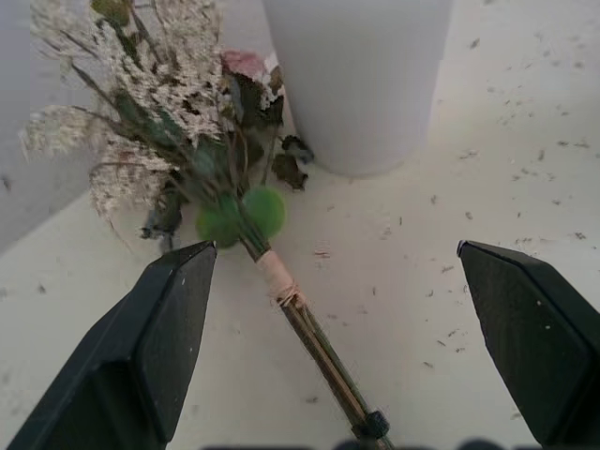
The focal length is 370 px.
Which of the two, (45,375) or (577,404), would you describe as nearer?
(577,404)

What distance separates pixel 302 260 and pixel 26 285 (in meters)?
0.175

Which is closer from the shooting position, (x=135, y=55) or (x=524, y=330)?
(x=524, y=330)

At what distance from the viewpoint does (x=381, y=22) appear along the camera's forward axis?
146 millimetres

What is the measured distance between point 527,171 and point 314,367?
0.159m

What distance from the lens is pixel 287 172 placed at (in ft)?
0.723

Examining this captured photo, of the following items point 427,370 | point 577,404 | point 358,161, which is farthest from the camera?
point 358,161

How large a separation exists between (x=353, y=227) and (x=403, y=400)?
91 millimetres

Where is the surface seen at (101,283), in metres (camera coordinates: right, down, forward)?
(-0.118, 0.034, 0.219)

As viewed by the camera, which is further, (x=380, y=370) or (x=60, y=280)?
(x=60, y=280)

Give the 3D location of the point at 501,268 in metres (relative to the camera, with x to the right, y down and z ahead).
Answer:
(0.045, 0.009, 0.082)

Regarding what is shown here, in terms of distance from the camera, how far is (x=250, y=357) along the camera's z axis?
0.183 meters

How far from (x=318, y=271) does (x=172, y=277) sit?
0.428 ft

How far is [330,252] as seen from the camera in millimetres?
203

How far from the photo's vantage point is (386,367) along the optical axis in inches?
6.78

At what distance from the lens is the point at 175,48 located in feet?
0.574

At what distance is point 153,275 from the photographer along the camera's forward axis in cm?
7.5

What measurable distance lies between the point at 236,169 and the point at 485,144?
14.6cm

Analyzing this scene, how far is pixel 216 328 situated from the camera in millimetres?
192

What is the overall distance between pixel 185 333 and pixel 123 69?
149mm

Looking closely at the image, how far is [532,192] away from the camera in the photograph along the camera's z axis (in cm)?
19.9

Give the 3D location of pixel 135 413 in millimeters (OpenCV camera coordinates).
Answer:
(-29, 33, 64)

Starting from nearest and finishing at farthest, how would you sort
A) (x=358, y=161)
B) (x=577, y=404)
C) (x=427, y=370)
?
(x=577, y=404), (x=427, y=370), (x=358, y=161)
